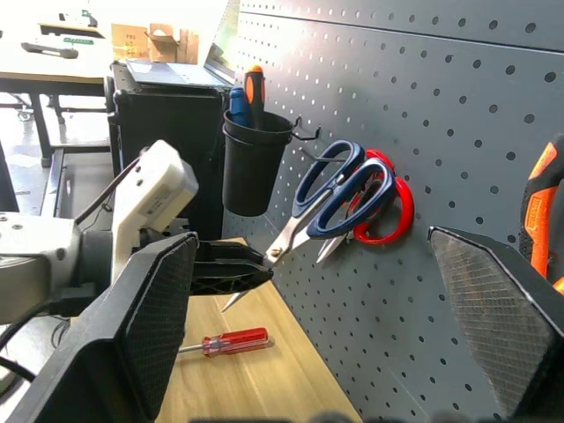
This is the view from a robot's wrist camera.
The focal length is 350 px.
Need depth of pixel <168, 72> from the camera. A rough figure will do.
approximately 35in
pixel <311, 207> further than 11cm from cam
yes
